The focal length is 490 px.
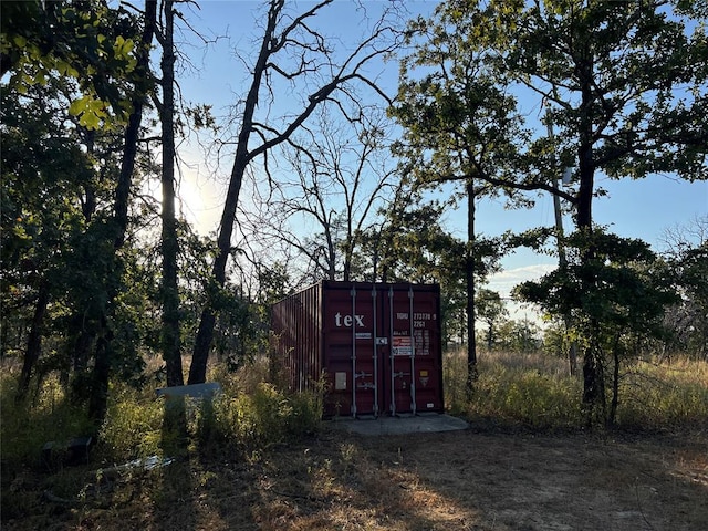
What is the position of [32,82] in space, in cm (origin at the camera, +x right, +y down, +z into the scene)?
(-240, -137, 362)

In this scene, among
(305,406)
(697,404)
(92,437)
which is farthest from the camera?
(697,404)

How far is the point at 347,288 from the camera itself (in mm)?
9258

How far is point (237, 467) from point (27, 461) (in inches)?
91.9

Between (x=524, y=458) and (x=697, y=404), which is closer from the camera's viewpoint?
(x=524, y=458)

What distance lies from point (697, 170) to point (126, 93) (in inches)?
353

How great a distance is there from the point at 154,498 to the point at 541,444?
18.6ft

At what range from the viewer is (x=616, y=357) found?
850cm

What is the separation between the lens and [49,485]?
5039 mm

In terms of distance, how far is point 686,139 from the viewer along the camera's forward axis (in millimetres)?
8398

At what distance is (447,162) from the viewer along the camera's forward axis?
11.2 metres

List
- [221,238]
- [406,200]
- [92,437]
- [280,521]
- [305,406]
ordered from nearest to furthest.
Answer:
[280,521], [92,437], [305,406], [221,238], [406,200]

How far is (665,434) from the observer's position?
8469 mm

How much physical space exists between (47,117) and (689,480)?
920 centimetres

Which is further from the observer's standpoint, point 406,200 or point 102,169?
point 406,200

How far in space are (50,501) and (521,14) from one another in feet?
34.1

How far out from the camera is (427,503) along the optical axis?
4828mm

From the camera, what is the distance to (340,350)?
9.10 metres

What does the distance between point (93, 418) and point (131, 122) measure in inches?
207

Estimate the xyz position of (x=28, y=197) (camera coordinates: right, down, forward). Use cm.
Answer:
(-384, -80, 573)

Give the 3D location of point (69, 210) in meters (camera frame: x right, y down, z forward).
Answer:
(-4.28, -0.82, 7.30)

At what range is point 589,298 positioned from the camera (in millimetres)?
7906

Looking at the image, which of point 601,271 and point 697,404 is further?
point 697,404
